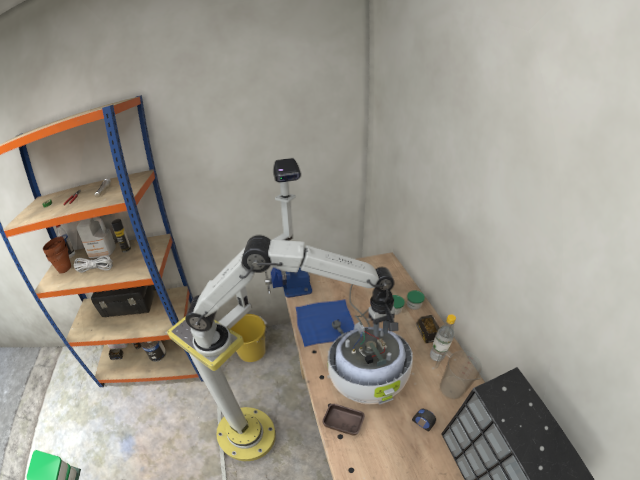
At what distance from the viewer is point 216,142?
1.569 metres

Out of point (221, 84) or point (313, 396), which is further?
point (221, 84)

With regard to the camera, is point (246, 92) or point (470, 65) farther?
point (246, 92)

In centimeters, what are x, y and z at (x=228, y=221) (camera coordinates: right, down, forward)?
(-56.0, -11.3, 183.3)

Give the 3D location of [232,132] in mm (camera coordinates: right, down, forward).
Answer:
(-475, -583, 1563)

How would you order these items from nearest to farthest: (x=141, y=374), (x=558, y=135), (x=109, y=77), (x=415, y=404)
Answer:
1. (x=558, y=135)
2. (x=415, y=404)
3. (x=109, y=77)
4. (x=141, y=374)

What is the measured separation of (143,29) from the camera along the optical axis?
1.137 meters

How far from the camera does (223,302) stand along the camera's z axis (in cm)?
83.1

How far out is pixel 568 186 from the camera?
56.0 cm

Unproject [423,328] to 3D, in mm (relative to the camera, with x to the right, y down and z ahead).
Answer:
(410, 351, 1146)

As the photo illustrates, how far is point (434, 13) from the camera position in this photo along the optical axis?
2.870 ft

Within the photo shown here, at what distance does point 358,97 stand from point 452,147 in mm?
821

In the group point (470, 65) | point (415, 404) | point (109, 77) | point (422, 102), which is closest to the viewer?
point (470, 65)

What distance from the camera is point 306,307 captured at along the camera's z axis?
1.323m

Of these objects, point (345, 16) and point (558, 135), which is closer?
point (558, 135)

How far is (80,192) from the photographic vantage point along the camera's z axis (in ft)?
4.400

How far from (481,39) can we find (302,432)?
2.071 m

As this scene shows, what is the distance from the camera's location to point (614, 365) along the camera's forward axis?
0.435m

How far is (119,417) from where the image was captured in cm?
156.5

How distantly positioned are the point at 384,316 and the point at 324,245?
1251 millimetres

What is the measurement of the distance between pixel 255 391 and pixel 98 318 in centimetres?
118.8

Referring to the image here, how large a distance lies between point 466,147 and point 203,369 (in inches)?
50.85

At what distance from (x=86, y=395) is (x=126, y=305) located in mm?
920
